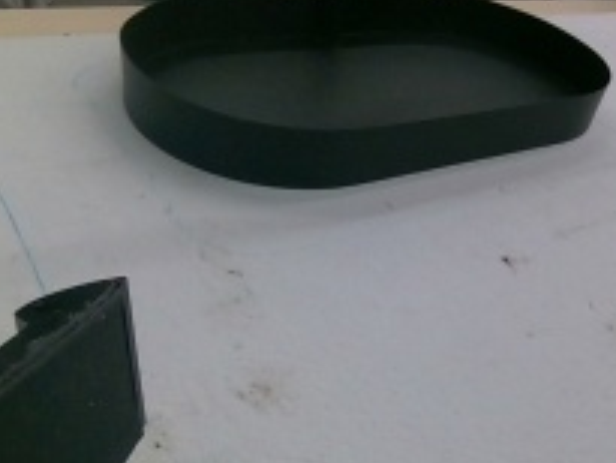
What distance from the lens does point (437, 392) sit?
21.3 centimetres

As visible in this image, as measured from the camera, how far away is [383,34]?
45.4 cm

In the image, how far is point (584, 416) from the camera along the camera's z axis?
0.695ft

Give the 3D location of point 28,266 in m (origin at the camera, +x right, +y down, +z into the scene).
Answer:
(-0.096, 0.012, 0.237)

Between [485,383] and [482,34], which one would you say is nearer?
[485,383]

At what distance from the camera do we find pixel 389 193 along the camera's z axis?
1.024 ft

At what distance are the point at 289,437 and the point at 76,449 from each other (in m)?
0.121

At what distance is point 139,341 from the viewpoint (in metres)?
0.215

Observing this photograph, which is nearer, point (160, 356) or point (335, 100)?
point (160, 356)

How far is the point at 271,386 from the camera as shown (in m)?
0.206

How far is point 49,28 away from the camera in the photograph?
40.7cm

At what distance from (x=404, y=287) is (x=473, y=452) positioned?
7.9 centimetres

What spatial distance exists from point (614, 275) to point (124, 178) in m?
0.222

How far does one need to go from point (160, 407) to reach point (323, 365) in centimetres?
5.3

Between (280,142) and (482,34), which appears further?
(482,34)

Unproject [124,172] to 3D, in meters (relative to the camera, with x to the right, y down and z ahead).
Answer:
(-0.078, -0.025, 0.294)

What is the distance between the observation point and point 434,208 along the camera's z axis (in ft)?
1.015
